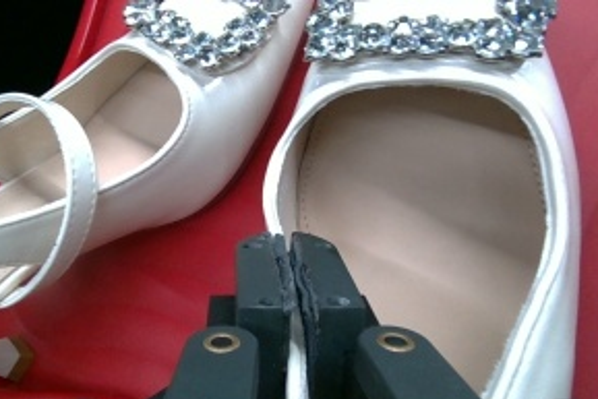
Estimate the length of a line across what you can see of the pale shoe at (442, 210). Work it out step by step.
Actual size ≈ 7.2 cm
Edges: (265, 210), (578, 210)
Size in the image = 578 − 265 = 313 px
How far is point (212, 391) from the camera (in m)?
0.061
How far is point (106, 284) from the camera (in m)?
0.193
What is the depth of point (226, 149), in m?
0.156
